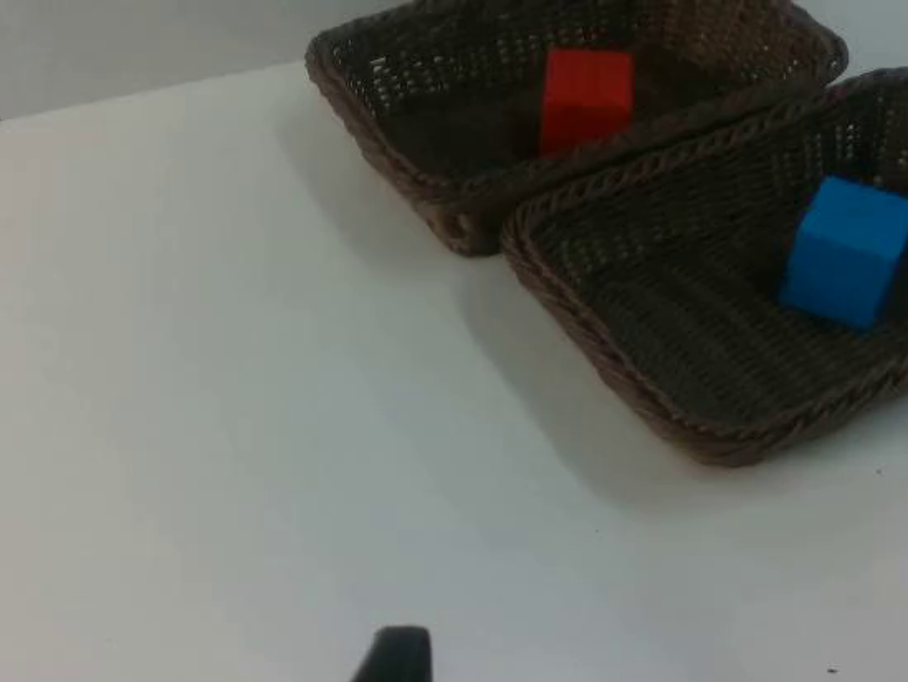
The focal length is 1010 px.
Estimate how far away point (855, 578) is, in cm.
44.8
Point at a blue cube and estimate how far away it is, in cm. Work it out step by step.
Position in the image: (852, 239)
Edge pixels: (825, 316), (870, 187)
Size in pixels = sqrt((870 - 825)^2 + (316 - 187)^2) = 137 px
Actual size ≈ 6.8 cm
Depth = focal length * actual size / size in pixels = 1010 * 6.8 / 137 = 50.1 cm
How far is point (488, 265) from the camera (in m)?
0.592
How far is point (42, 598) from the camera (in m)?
0.457
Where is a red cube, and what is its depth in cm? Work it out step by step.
Position in the image: (587, 106)
Edge pixels: (542, 101), (632, 106)
Size in pixels = sqrt((632 - 542)^2 + (106 - 101)^2) = 90 px
Actual size ≈ 5.1 cm
Depth = focal length * actual size / size in pixels = 1010 * 5.1 / 90 = 57.2 cm
